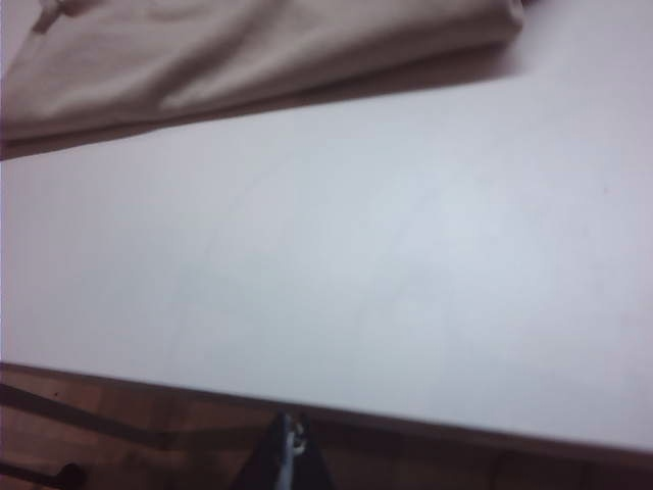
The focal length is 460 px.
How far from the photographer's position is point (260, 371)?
19.7cm

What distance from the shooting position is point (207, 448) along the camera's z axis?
1023 mm

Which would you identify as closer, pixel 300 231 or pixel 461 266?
pixel 461 266

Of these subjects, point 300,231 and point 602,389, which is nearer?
point 602,389

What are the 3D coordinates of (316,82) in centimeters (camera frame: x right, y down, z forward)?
(-0.9, -9.7, 28.0)

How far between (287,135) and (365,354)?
0.489 ft

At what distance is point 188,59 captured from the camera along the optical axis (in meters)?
0.321

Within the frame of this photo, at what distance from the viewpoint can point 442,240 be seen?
197 mm

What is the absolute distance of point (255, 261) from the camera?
23.2 cm

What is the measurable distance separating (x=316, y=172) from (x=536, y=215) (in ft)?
0.372

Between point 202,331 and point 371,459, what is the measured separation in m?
0.759

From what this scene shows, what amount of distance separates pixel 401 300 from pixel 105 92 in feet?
0.939

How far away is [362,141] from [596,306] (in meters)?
0.139

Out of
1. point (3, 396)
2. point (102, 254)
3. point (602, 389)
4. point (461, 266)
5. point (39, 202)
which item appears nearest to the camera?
point (602, 389)

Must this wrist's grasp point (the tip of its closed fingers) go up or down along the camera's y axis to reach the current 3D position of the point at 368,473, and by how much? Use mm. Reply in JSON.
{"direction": "down", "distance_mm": 388}

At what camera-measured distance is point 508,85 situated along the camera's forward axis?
230 millimetres

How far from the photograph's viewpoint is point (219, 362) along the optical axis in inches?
8.18

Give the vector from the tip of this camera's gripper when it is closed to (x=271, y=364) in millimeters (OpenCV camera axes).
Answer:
(-17, 14, 101)

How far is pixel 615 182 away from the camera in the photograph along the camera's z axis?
0.181m

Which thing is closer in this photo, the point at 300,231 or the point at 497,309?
the point at 497,309

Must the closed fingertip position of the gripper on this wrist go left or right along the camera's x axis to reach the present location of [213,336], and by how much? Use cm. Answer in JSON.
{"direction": "left", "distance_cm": 4.7}

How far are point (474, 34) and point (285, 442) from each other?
0.217 meters

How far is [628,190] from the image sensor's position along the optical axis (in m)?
0.177

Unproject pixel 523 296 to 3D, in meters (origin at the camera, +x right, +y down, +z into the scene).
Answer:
(0.070, 0.019, 0.171)

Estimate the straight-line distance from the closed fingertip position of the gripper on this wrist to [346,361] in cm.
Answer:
9.0

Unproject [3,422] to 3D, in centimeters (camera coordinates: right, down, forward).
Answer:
(-92.8, 50.4, 130.5)

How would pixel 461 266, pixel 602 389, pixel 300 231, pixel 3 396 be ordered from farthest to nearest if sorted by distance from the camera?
pixel 3 396 > pixel 300 231 > pixel 461 266 > pixel 602 389
